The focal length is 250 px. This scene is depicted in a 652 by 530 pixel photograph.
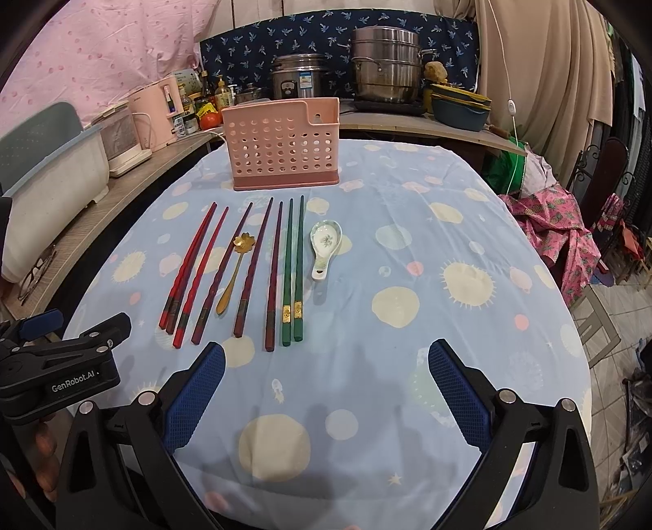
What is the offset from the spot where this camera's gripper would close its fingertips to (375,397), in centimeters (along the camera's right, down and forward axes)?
(3.5, 5.8, 4.6)

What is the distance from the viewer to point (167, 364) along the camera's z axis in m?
0.193

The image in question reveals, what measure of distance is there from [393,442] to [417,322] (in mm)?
111

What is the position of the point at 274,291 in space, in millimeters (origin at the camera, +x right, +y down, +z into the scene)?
(-54, 17, 250)

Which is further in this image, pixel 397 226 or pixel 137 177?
pixel 137 177

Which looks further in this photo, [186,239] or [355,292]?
[186,239]

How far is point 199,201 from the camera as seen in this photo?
0.391 metres

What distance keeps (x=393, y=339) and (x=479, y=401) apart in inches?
5.77

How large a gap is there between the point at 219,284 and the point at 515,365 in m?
0.318

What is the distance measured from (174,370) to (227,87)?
1.272m

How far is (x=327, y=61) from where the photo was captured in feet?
3.024

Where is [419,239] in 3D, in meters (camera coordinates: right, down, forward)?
(0.114, -0.043, 0.299)

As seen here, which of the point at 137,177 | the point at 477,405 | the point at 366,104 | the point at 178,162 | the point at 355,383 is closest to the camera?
the point at 477,405

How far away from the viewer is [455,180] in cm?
43.1

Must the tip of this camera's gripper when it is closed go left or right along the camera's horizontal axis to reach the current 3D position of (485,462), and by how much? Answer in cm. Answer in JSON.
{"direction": "right", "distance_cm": 3.8}

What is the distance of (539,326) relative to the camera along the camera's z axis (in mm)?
202

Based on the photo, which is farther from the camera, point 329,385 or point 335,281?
point 335,281

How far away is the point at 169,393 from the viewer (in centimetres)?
6.7

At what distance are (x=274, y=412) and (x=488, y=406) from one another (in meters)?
0.154

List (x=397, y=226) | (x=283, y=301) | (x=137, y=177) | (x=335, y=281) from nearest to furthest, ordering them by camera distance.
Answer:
(x=283, y=301) < (x=335, y=281) < (x=397, y=226) < (x=137, y=177)

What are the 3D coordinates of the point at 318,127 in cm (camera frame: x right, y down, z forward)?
(-1.4, -22.4, 34.0)

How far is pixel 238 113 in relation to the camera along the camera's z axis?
0.311 metres

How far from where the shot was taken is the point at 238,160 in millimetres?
371

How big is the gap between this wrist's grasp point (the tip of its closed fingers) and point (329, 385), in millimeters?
74

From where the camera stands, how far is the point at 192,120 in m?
0.802

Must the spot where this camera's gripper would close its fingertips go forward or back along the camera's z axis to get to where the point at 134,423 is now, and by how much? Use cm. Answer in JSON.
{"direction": "back", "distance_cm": 8.0}

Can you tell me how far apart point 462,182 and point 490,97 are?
91.5 cm
